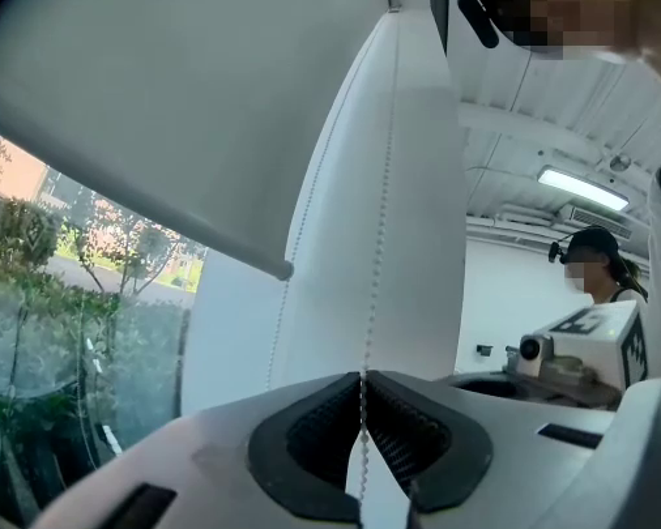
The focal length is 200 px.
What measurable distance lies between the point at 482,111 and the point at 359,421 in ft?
6.244

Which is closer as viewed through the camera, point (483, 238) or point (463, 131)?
point (463, 131)

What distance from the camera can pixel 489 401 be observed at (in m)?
0.050

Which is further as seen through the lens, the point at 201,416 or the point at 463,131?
the point at 463,131

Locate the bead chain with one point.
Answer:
(383,208)

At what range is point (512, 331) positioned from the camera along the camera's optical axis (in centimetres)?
176.9

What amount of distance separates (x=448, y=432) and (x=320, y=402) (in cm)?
5.0

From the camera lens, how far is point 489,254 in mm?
2149

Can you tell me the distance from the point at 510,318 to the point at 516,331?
19.5cm

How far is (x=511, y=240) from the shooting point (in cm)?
202.9

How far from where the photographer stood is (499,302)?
1.933 metres

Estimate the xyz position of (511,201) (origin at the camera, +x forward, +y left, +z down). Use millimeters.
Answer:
(1796, -2190, -824)

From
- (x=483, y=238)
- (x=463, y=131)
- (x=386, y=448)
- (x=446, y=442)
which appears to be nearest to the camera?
(x=446, y=442)

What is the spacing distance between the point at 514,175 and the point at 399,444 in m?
2.539

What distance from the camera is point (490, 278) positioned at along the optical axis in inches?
81.02

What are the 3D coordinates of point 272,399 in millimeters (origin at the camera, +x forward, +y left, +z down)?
(73, 26, 57)

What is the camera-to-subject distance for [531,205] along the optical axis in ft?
5.496

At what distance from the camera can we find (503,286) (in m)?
1.968
